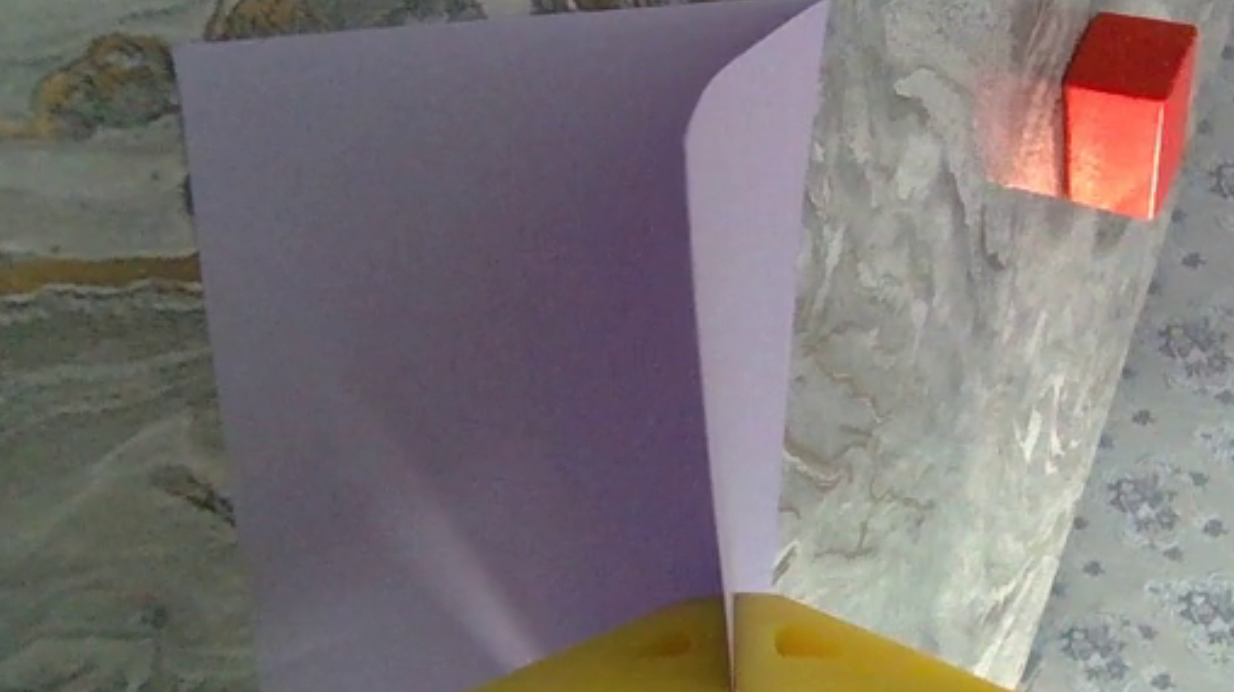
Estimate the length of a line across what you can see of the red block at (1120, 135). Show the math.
Actual size ≈ 6.2 cm
Opposite edges: (1110, 209), (1137, 19)
Size in the image = sqrt((1137 - 1110)^2 + (209 - 19)^2) = 192 px
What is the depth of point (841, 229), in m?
0.178
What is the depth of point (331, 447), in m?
0.089
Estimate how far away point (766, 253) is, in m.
0.152
